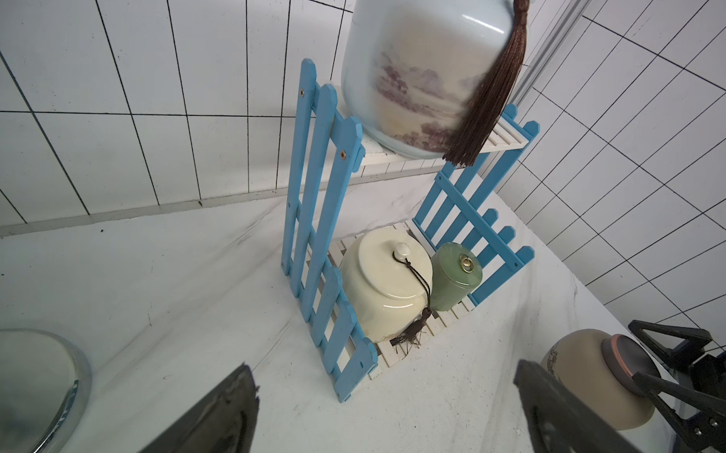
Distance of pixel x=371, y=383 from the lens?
The depth is 0.358 meters.
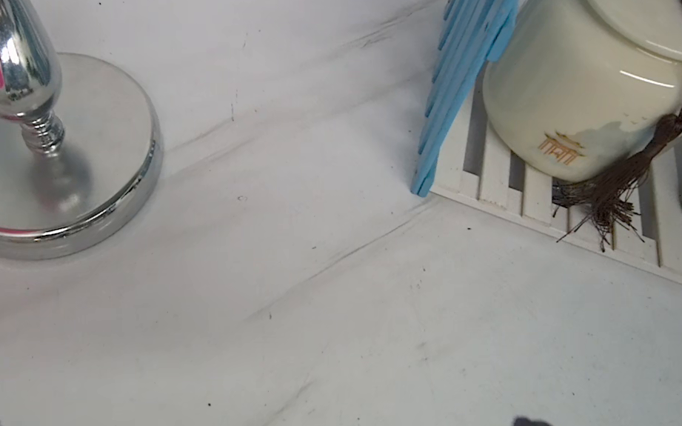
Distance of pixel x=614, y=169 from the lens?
The depth is 0.361 meters.
